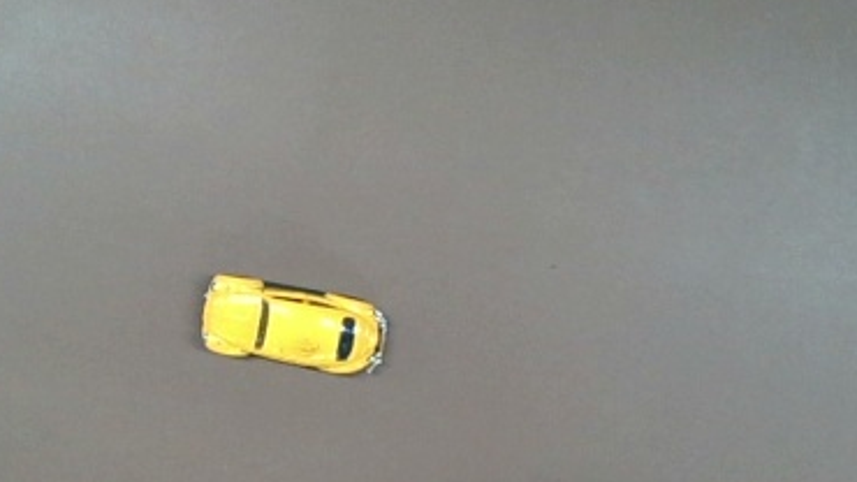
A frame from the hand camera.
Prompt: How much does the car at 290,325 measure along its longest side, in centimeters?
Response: 11 cm

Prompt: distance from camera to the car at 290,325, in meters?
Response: 0.52 m

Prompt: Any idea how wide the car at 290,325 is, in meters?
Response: 0.04 m

